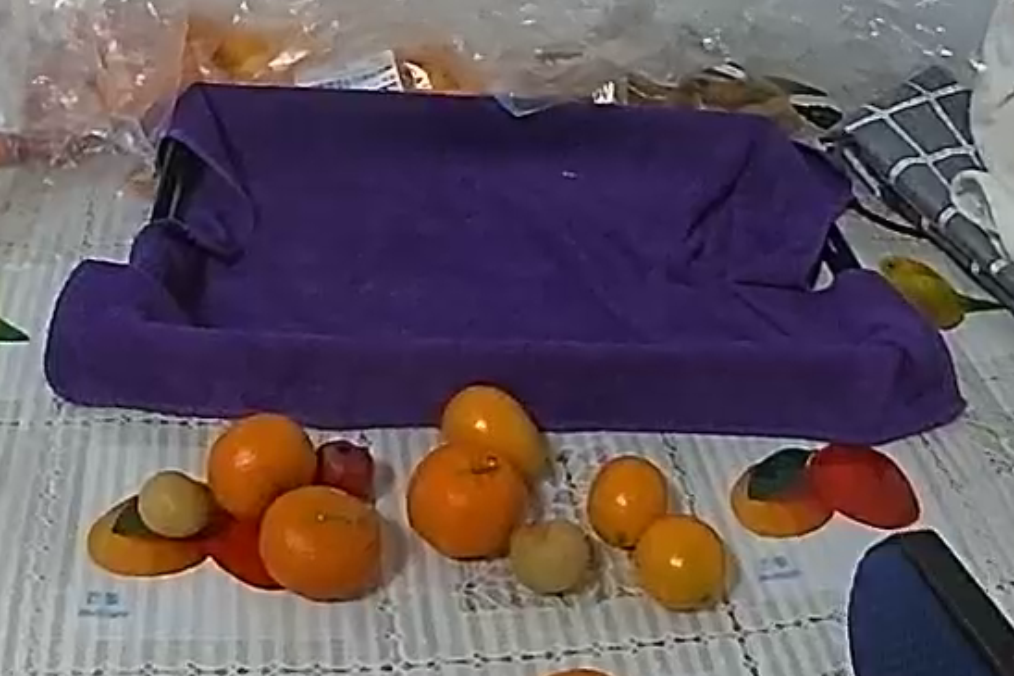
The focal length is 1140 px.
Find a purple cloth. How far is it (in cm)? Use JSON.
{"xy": [352, 252], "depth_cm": 54.3}
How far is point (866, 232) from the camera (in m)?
0.598
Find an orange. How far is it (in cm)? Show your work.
Location: (465, 502)
Opposite edges: (413, 473), (513, 528)
Size in pixels = √((513 - 413)² + (528 - 473)²) = 114 px
Physical size ≈ 4.0 cm
Distance from the camera = focal length × physical size / size in pixels = 1140 × 4.0 / 114 = 40.0 cm
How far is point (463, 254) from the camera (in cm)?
54.5
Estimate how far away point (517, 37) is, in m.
0.634
